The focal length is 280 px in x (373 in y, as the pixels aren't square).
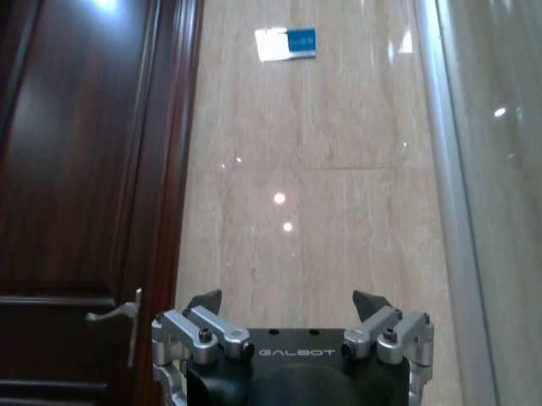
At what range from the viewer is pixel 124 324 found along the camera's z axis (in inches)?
24.17

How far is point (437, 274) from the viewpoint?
511 mm

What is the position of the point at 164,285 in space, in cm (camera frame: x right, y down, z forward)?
(-22.1, 12.0, 54.5)

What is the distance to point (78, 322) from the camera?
62.9 centimetres

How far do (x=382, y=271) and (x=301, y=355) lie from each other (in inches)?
17.41

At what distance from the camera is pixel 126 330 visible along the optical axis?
0.612m

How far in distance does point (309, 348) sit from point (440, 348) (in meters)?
0.460

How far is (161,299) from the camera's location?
542mm

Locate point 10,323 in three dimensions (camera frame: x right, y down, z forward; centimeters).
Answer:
(-62.4, 20.9, 63.9)

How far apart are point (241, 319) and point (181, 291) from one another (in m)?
0.133

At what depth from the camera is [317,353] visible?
13.0 cm

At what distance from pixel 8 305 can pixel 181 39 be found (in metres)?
0.632

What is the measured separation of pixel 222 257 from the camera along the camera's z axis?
1.871 feet

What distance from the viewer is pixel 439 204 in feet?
1.802

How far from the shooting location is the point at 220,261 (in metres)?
0.568

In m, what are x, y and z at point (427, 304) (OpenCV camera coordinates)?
(0.277, 0.136, 0.500)
